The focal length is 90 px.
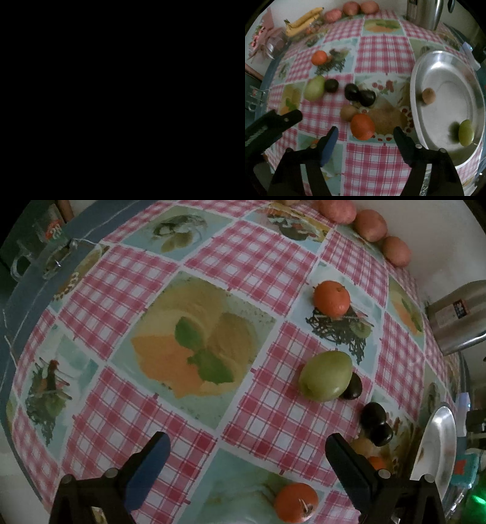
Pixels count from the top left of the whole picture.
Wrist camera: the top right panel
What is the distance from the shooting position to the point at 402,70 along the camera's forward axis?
6.14 inches

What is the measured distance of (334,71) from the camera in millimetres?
181

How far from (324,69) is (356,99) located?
11.7 cm

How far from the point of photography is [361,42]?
191mm

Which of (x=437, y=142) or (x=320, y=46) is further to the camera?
(x=320, y=46)

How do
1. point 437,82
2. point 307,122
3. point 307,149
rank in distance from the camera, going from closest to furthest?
point 307,149, point 437,82, point 307,122

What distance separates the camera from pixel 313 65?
201 millimetres

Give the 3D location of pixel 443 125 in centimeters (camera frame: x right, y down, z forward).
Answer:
(14.0, 3.9, 11.8)

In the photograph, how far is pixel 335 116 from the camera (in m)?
0.156

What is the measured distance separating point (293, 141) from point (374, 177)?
19.3 cm

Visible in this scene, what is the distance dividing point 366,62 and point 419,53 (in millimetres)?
127

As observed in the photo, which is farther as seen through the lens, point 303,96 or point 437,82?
point 303,96

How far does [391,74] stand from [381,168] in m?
0.162

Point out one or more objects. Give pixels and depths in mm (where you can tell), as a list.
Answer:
- steel kettle (424, 12)
- pink ornament (260, 39)
- brown kiwi (348, 112): 131 mm
- green fruit (466, 132)
- silver plate (415, 84): 114 mm
- green mango (314, 88): 141 mm

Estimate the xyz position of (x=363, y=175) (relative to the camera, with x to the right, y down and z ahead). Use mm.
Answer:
(-3, 120, 119)

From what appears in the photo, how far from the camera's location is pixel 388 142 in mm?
131

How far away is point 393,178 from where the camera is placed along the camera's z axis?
0.360ft
